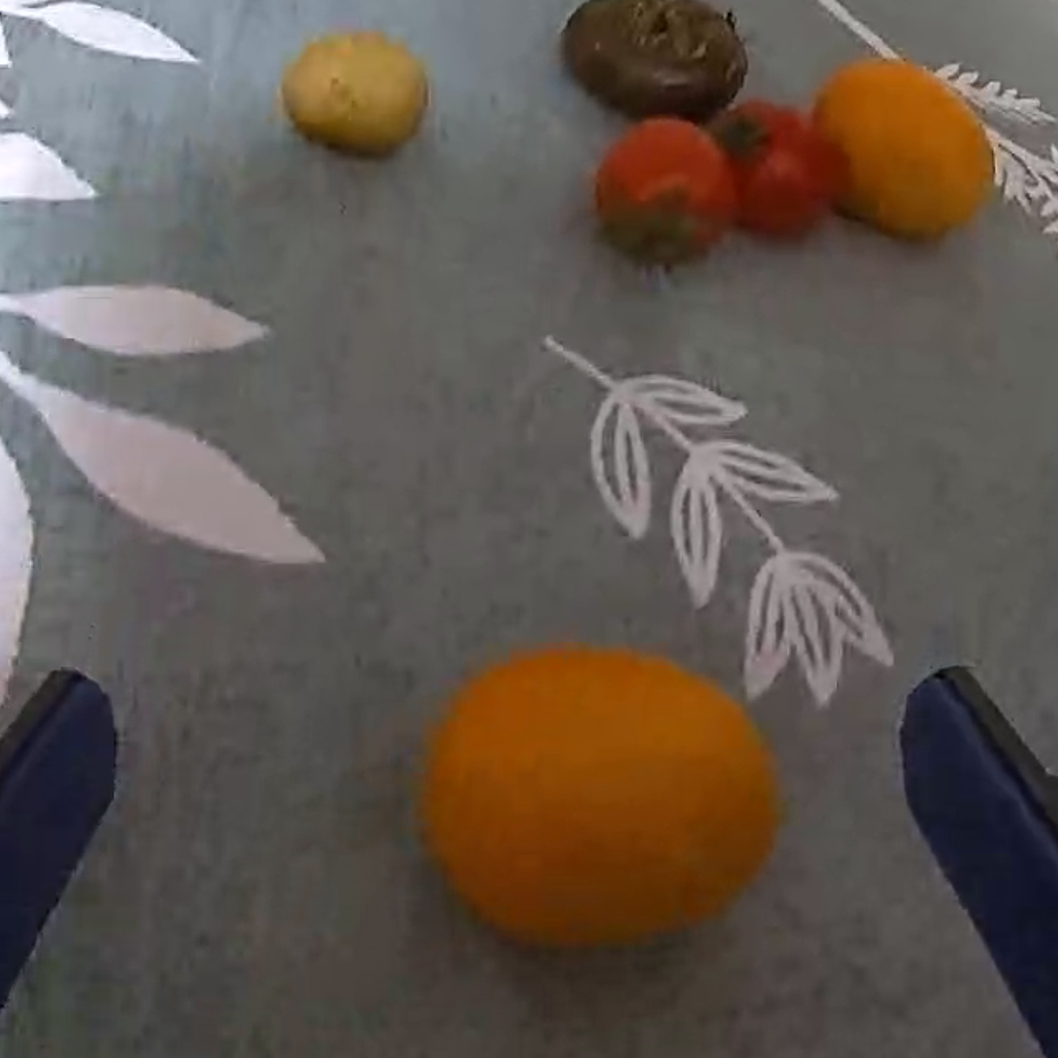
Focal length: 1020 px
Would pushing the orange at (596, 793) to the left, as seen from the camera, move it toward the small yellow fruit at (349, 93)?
yes
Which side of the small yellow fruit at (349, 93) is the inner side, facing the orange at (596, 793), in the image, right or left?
right
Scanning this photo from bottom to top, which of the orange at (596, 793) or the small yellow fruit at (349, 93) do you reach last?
the small yellow fruit
